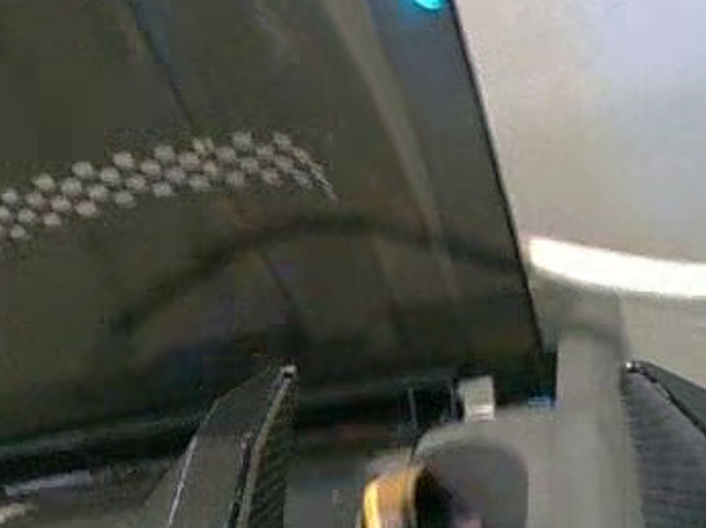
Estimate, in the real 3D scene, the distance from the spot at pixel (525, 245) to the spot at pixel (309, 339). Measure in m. 0.143 m
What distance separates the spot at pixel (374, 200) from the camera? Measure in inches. 14.9 in
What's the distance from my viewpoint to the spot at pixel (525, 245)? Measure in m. 0.473 m
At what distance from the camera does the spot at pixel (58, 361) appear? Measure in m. 0.466 m
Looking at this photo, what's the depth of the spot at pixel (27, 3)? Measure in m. 0.391 m
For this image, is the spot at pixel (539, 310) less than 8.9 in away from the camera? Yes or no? no
